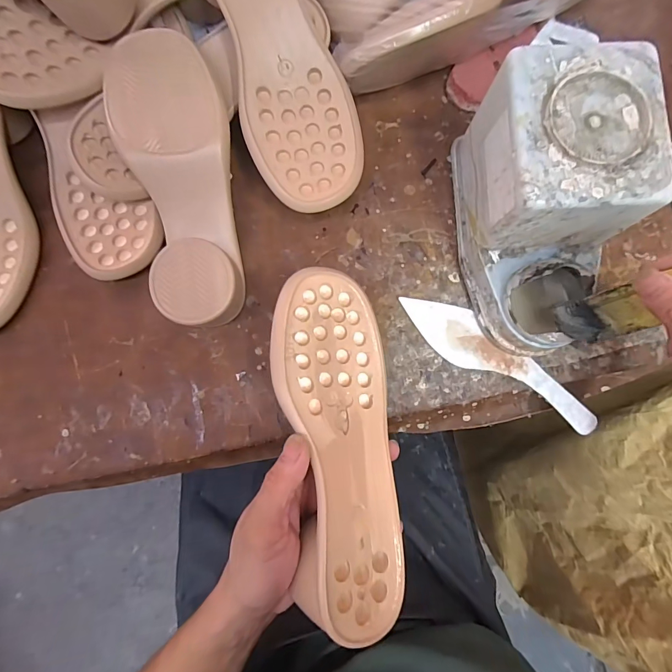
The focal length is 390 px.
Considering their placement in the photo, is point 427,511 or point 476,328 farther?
point 427,511

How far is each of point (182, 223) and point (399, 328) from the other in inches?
8.20

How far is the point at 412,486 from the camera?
0.460m

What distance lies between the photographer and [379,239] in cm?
35.7

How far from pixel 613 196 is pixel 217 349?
12.35 inches

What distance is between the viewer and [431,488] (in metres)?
0.471

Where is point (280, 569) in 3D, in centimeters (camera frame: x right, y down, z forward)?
(-3.4, 14.2, 23.7)

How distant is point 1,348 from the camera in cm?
34.9

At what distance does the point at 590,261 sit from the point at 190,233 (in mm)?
333

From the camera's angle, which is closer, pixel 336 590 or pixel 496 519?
pixel 336 590

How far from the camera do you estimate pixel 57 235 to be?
0.347 m

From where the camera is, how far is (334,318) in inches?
11.91

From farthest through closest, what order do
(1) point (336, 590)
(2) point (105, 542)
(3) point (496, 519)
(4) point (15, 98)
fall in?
(2) point (105, 542), (3) point (496, 519), (4) point (15, 98), (1) point (336, 590)

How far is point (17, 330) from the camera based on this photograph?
351mm

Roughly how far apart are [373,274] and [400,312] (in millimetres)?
43

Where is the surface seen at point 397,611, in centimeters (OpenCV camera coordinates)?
(3.9, 17.5, 24.7)

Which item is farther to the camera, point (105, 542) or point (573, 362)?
point (105, 542)

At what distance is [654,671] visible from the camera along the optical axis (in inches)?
15.96

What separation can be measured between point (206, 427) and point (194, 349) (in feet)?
0.229

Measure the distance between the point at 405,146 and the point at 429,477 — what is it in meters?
0.374

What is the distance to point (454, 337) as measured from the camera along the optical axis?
1.132ft

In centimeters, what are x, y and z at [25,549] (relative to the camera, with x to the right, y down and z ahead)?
(-79.2, 54.5, 99.3)

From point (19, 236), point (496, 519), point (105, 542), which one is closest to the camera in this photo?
point (19, 236)
